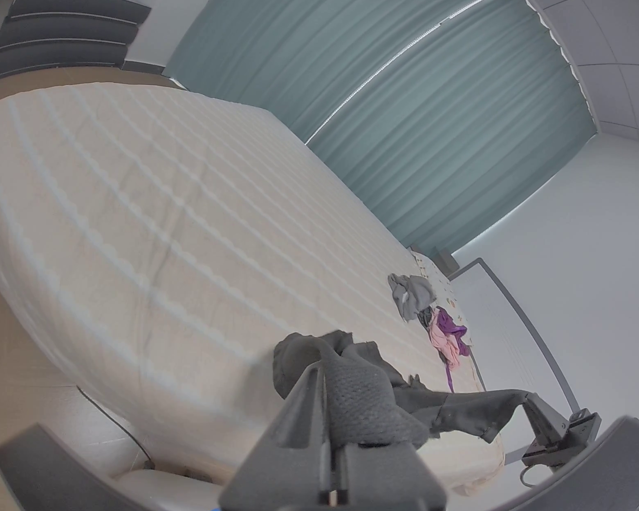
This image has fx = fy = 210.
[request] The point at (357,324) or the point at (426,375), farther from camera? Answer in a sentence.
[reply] Between the point at (357,324) and the point at (426,375), the one lying at greater depth is the point at (426,375).
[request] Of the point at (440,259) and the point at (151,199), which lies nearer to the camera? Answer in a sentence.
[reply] Depth-wise, of the point at (440,259) and the point at (151,199), the nearer is the point at (151,199).
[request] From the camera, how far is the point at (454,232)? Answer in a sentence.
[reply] The distance between the lens and the point at (454,232) is 1.772 metres.
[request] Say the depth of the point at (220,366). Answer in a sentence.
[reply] Relative to the camera, the point at (220,366) sits at a depth of 0.223 metres.
